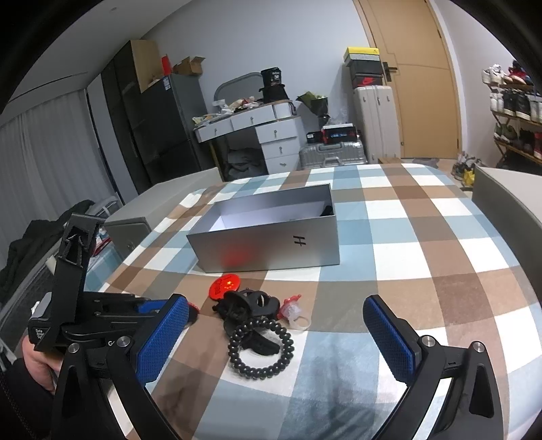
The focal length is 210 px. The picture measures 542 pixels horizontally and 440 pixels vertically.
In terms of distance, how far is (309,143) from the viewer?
1491 millimetres

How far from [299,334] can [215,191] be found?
0.53m

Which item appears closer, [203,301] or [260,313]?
[260,313]

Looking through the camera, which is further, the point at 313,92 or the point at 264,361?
the point at 313,92

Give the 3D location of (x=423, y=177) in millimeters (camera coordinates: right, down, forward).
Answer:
(335, -133, 380)

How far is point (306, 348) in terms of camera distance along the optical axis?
158 mm

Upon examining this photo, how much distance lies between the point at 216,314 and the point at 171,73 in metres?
2.28

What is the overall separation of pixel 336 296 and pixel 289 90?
7.024 feet

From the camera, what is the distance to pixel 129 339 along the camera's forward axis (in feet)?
0.20

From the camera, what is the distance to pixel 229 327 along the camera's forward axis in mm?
170

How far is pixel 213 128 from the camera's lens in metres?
1.69

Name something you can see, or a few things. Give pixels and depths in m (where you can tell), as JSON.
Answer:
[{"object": "grey cabinet", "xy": [130, 226], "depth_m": 0.521}, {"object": "grey ledge", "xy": [504, 193]}, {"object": "bracelet", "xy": [261, 348]}]

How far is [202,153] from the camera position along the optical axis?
1.95 meters

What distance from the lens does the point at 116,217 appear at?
60.4cm

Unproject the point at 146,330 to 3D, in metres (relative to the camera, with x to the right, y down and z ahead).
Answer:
(-0.056, 0.041, 0.070)

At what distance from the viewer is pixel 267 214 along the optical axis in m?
0.32

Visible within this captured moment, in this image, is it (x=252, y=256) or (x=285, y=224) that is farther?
(x=252, y=256)

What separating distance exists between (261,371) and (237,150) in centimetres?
219.6
